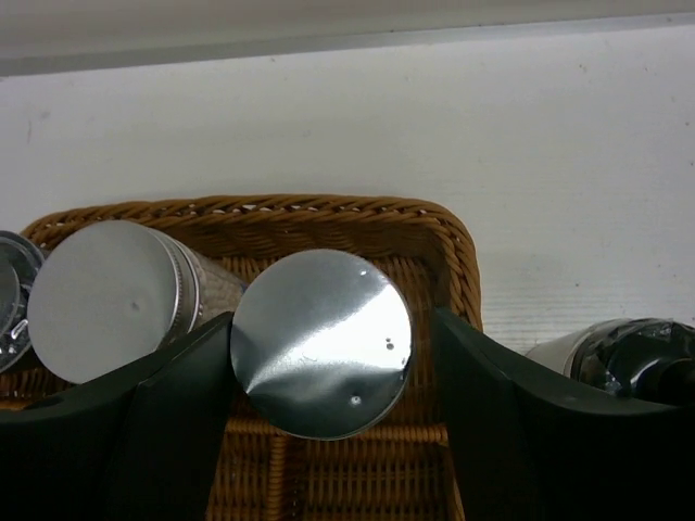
Query: Need the closer of pixel x=180, y=301 and pixel x=239, y=445 to the camera. Reply in plain English.
Result: Of pixel x=180, y=301 and pixel x=239, y=445, the shallower in depth is pixel x=180, y=301.
Query: Please tell me the depth of pixel x=176, y=506 as seen from the camera. Reply in plain English.
Result: Pixel x=176, y=506 appears at a camera distance of 95 mm.
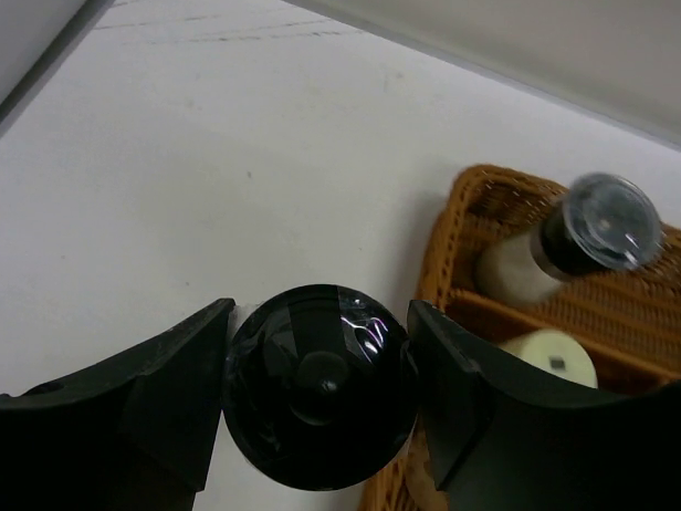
Query: Need the closer of pixel x=66, y=226 and pixel x=626, y=126 to the camera. Reply in plain English.
Result: Of pixel x=66, y=226 and pixel x=626, y=126, the shallower in depth is pixel x=66, y=226.
Query: Please tell me the depth of pixel x=46, y=48 as seen from the camera. Reply in plain English.
Result: Pixel x=46, y=48 appears at a camera distance of 424 mm.
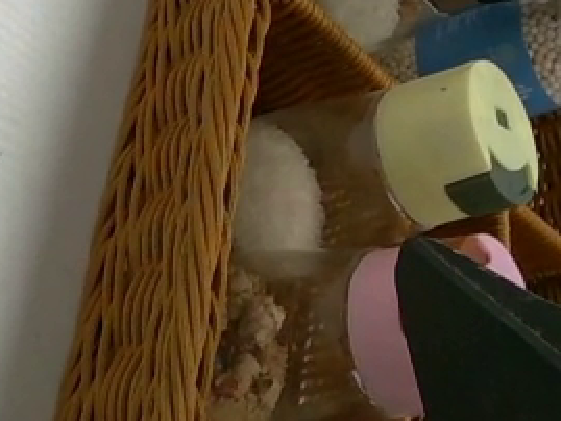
Query: Need the closer of pixel x=151, y=419 and pixel x=38, y=405 to the camera. Reply in plain English.
Result: Of pixel x=151, y=419 and pixel x=38, y=405, the shallower in depth is pixel x=151, y=419.
Query: Please tell me the depth of pixel x=255, y=113 as seen from the camera. Reply in plain English.
Result: Pixel x=255, y=113 appears at a camera distance of 347 mm.
